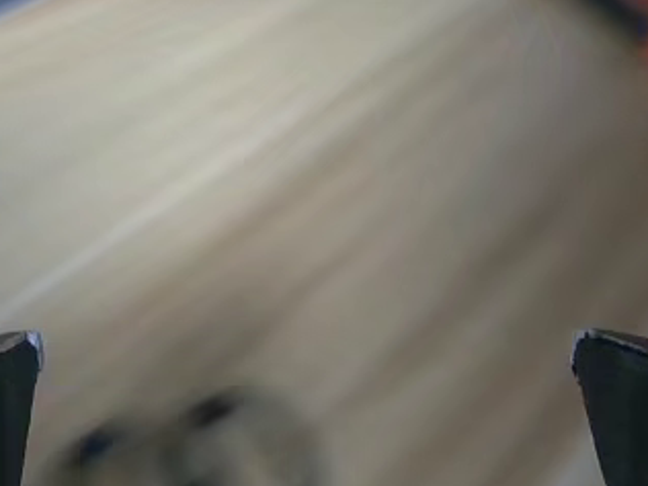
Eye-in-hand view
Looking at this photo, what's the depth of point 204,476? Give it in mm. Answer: Around 205mm.
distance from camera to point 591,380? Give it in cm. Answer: Roughly 10.7cm from the viewpoint.
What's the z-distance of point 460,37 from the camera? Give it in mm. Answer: I'd estimate 338mm.
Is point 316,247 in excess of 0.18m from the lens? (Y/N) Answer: Y
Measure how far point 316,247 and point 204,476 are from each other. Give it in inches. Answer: roughly 3.3in
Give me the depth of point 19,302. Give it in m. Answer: I'd say 0.221m.
